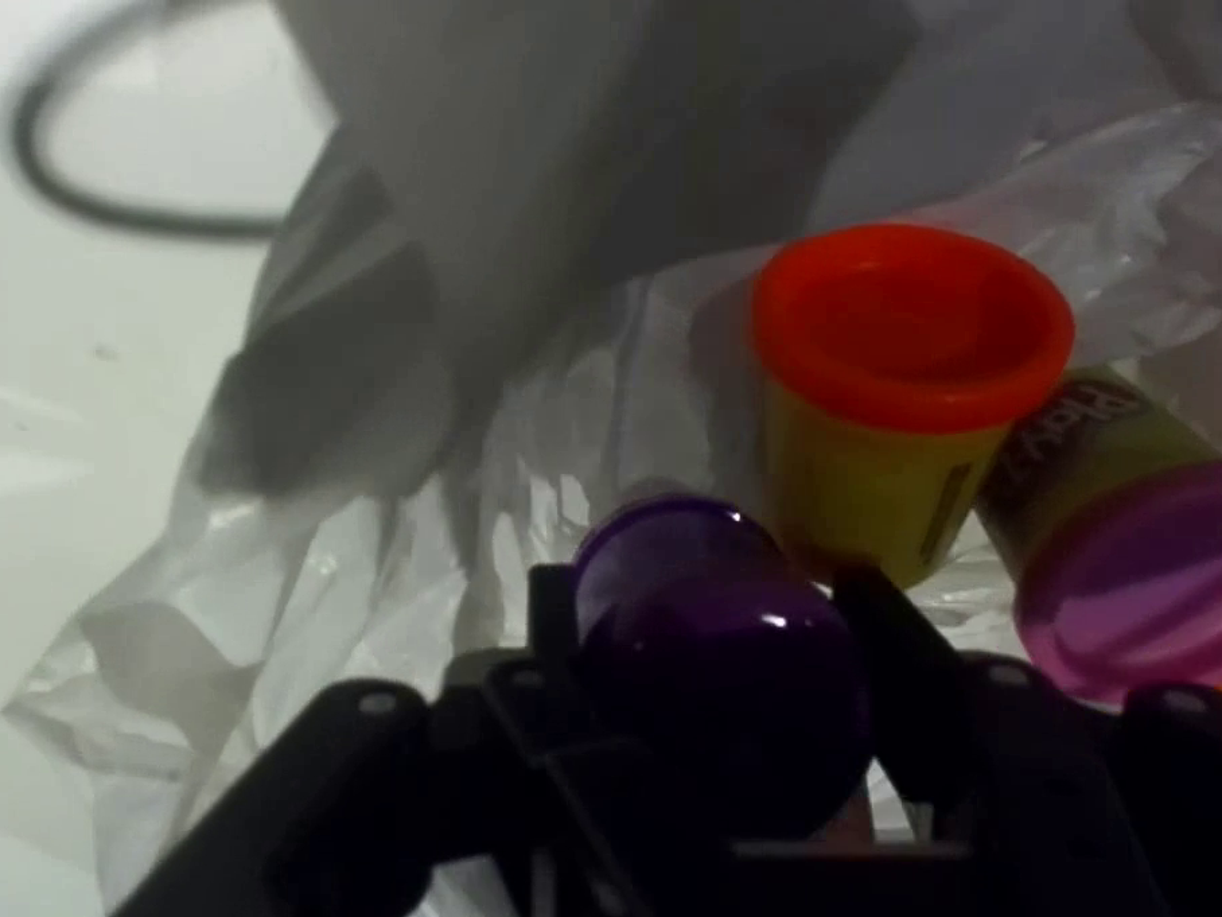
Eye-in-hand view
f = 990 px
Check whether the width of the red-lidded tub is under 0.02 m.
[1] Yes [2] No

2

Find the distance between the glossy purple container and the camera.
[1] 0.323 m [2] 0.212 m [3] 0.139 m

3

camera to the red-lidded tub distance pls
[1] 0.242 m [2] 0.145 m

2

